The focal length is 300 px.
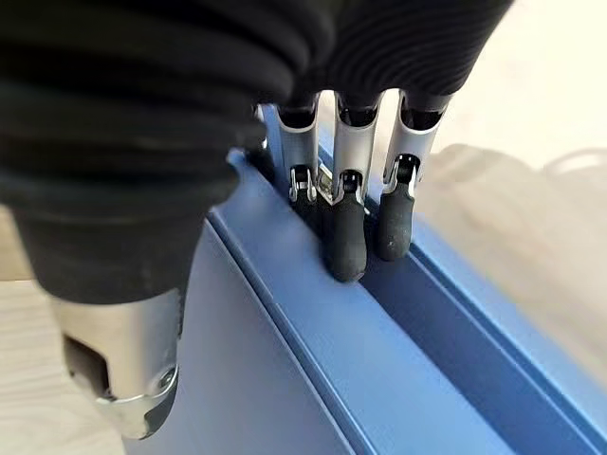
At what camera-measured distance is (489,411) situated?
0.361ft

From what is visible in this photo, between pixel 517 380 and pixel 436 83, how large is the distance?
10.5cm

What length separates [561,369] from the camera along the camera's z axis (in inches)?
4.17

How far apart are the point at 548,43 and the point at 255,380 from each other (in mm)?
226

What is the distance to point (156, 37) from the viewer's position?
38 millimetres

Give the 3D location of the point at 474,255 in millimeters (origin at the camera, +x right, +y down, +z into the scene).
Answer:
(108, 8, 177)

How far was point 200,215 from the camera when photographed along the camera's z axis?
0.191 feet

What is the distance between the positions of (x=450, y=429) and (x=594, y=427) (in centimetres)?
5.6

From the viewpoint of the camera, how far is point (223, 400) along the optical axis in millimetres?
147

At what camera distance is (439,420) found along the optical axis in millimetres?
90

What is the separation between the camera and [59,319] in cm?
6.3

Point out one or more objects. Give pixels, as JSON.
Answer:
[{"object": "blue folder", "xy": [313, 351]}]

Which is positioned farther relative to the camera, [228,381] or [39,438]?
[39,438]

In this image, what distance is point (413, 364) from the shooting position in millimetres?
100

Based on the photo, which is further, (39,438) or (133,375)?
(39,438)

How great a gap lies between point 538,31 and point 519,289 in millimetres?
142

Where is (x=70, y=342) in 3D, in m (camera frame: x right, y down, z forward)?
(-0.049, 0.022, 0.065)

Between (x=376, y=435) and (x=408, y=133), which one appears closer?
(x=376, y=435)
